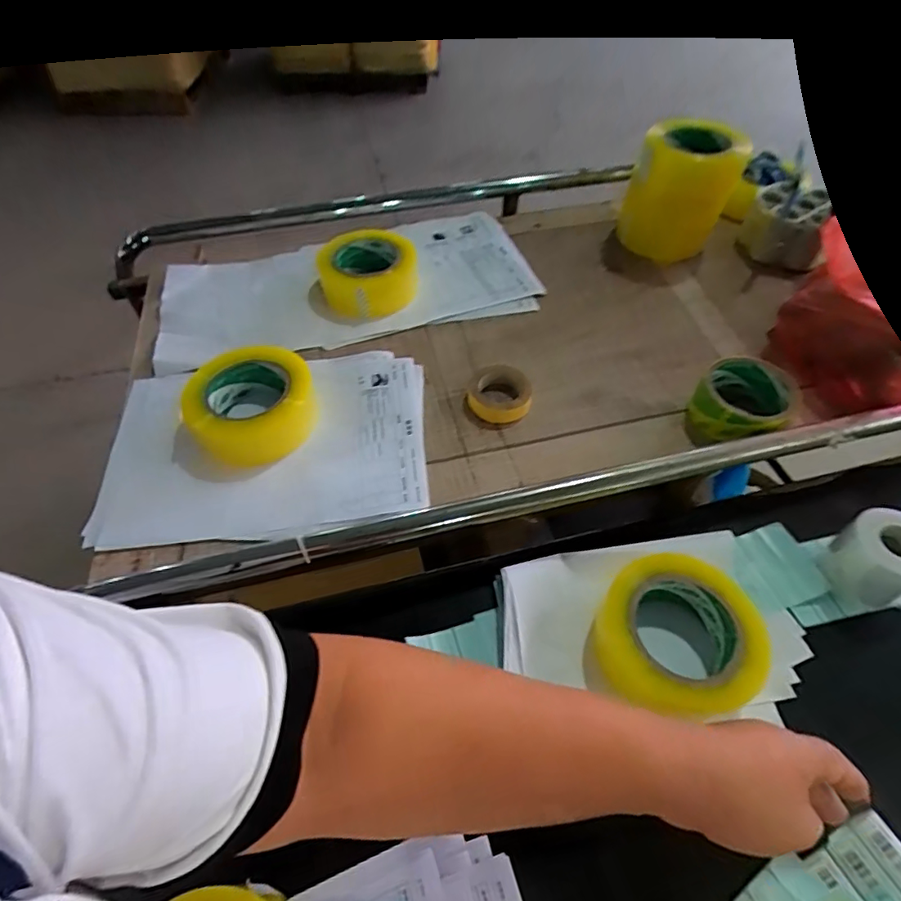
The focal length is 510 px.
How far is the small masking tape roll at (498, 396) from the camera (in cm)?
56.4
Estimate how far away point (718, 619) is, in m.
0.396
